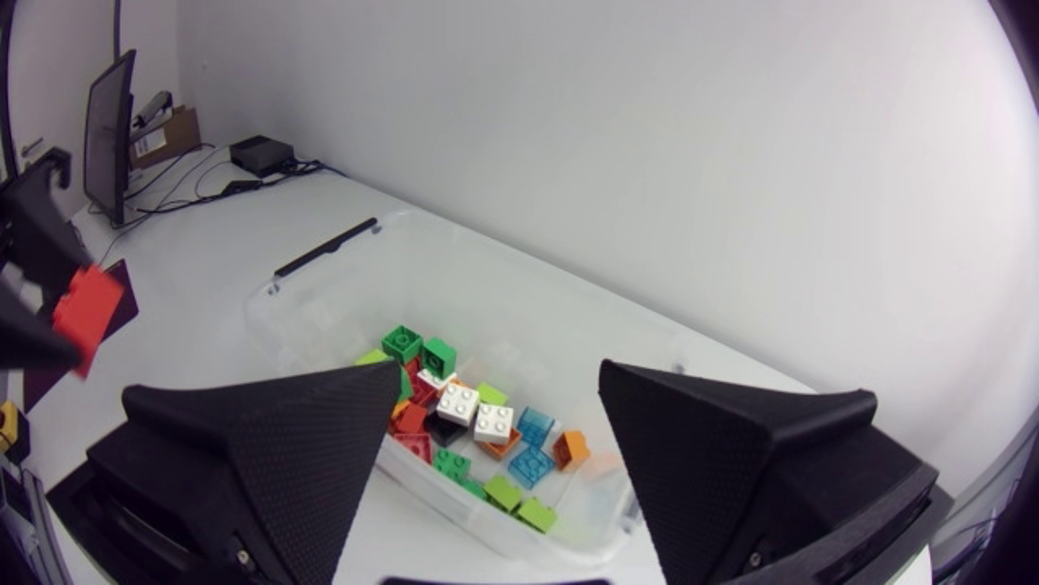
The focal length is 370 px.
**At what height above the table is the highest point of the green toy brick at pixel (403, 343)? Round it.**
Its top is 6 cm up.

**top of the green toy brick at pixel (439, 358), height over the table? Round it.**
Its top is 6 cm up.

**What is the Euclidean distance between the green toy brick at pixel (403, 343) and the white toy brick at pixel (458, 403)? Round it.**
About 9 cm, straight-line.

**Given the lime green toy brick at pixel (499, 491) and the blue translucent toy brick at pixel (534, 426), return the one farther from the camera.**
Looks like the blue translucent toy brick.

